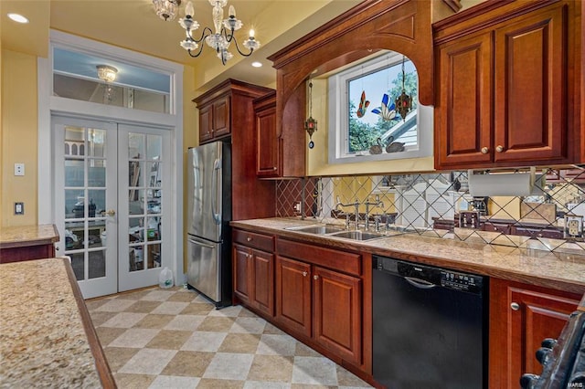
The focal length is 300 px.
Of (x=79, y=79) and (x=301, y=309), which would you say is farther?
(x=79, y=79)

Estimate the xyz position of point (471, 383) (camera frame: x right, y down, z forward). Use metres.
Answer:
(0.86, 0.91, 1.46)

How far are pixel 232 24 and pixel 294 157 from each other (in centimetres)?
146

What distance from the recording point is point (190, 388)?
75.8 inches

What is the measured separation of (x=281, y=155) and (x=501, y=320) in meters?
2.26

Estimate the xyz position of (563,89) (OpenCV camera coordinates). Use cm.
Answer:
(124, -48, 139)

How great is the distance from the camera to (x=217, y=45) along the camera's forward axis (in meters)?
2.08

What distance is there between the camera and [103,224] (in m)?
3.56

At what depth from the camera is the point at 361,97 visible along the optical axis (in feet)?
9.35

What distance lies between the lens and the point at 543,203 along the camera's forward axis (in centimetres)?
176

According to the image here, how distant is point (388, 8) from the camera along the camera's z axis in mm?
1997

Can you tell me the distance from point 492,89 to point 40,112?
3.90m

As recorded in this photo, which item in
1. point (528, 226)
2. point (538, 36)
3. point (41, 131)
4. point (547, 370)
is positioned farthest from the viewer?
point (41, 131)

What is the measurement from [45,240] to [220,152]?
5.39ft

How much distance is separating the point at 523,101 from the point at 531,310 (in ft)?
3.25

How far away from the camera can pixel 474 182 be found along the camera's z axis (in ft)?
5.94

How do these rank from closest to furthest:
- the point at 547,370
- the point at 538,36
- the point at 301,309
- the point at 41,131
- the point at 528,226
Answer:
the point at 547,370
the point at 538,36
the point at 528,226
the point at 301,309
the point at 41,131

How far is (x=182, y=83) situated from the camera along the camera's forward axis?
13.1 feet

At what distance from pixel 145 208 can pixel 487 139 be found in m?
3.66

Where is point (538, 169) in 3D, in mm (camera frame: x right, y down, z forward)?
(1390, -142, 1714)

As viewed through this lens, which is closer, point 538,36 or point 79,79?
point 538,36

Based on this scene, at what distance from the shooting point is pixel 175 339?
2557 mm

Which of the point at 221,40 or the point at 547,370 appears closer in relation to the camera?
the point at 547,370
